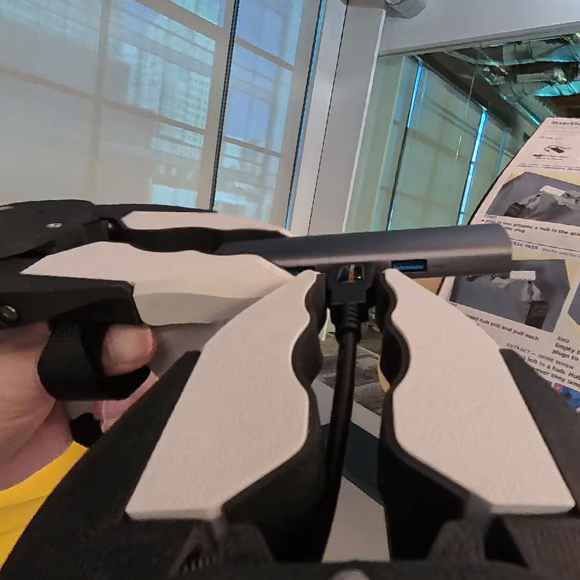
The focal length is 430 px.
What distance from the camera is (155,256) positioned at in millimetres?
160

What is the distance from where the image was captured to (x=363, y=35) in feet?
11.057

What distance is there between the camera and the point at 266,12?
3.203 meters

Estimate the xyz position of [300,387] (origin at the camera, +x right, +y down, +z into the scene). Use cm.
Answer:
(0.3, 2.0, 8.5)

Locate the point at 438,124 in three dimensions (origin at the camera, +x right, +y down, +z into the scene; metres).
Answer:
(1.741, -1.907, 4.768)

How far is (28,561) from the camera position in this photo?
0.063m

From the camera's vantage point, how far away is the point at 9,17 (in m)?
2.421

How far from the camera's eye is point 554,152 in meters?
0.497

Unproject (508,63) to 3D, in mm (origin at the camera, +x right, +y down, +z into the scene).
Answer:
(1913, -1967, 3492)

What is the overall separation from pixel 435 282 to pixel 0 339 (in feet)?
1.435

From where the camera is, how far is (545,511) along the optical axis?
0.057m

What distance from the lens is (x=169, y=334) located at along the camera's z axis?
0.162 m

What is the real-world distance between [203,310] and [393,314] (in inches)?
2.71

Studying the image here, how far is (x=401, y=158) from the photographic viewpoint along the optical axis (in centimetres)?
451.2
